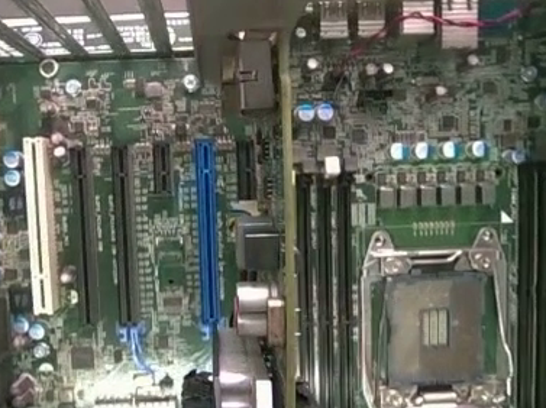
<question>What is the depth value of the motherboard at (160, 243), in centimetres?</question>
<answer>28.4 centimetres</answer>
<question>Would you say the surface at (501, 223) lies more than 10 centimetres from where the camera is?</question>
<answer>Yes</answer>
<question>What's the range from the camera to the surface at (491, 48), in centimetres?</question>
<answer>30.0 centimetres</answer>
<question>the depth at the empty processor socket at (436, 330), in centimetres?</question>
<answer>30.2 centimetres</answer>
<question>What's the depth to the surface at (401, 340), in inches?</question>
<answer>11.8 inches</answer>
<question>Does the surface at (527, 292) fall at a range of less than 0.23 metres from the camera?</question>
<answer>No</answer>
